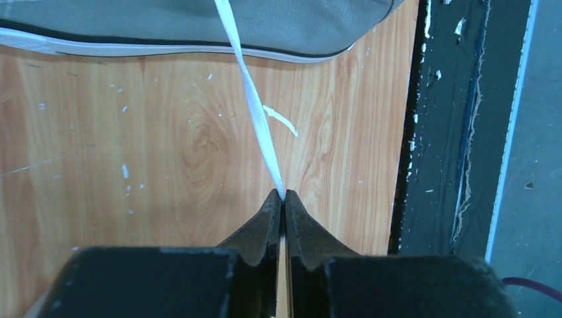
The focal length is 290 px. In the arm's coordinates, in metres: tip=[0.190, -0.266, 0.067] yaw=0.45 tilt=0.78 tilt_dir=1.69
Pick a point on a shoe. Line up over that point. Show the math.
Shoe: pixel (299, 31)
Spot straight below the gripper: (257, 172)
Error right in the picture ≈ 0.016 m
Error up in the picture ≈ 0.088 m
Picture right, in the arm's axes = (cos(yaw), sin(yaw)) = (cos(0.45), sin(0.45)) = (0.900, 0.435)
Picture up, in the arm's axes = (-sin(yaw), cos(yaw)) = (-0.435, 0.900)
Move = error right × picture right + error up × picture up = 0.016 × (0.900, 0.435) + 0.088 × (-0.435, 0.900) = (-0.024, 0.086) m
Goal = tip + move = (0.190, -0.266) + (-0.024, 0.086) = (0.166, -0.180) m
Length of the move = √((-0.024)² + 0.086²) = 0.089 m
Lined up to begin with (within 0.02 m)? 0.089 ≥ 0.02, so no
